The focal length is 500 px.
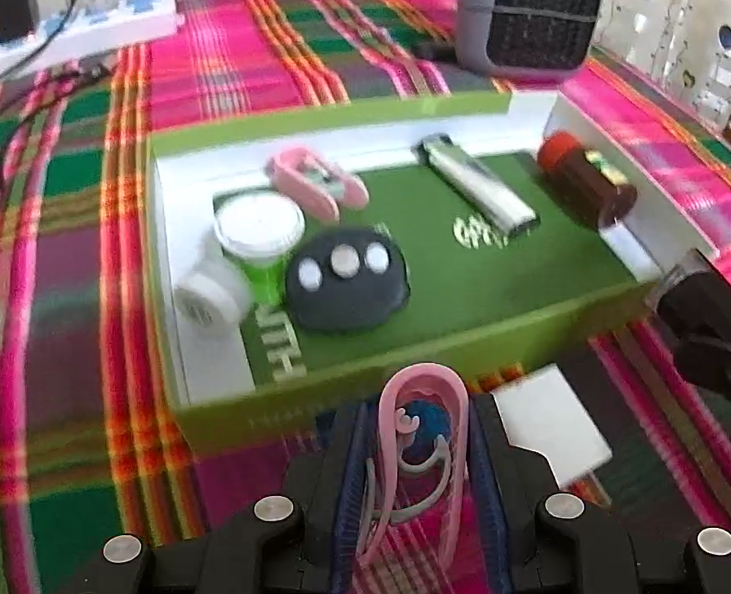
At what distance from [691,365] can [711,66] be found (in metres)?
0.89

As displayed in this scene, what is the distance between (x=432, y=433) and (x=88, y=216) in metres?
0.20

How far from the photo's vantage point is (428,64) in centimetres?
34.3

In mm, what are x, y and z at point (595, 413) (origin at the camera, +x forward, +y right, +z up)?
(180, 90, -47)

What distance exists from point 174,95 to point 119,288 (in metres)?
0.17

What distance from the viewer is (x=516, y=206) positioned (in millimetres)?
235

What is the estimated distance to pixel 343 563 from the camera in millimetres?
74

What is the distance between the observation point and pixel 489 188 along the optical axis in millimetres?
243

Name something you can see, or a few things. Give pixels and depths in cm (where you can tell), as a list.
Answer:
- pink clip (420,422): 13.1 cm
- adapter (14,4)
- black round remote (347,277): 18.7 cm
- brown jar (587,188): 23.5 cm
- silver lighter (476,188): 24.3 cm

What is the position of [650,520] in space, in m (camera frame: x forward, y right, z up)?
(0.150, 0.103, -0.084)

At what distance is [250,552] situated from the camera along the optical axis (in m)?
0.07

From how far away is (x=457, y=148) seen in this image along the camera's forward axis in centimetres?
26.2

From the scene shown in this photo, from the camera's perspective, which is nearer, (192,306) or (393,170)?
(192,306)

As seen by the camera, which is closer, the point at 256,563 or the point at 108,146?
the point at 256,563

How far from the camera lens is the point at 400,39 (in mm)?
387

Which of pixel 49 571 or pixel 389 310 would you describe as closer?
pixel 49 571

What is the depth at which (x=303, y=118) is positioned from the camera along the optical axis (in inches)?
9.27

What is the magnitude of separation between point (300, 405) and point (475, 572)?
3.03 inches
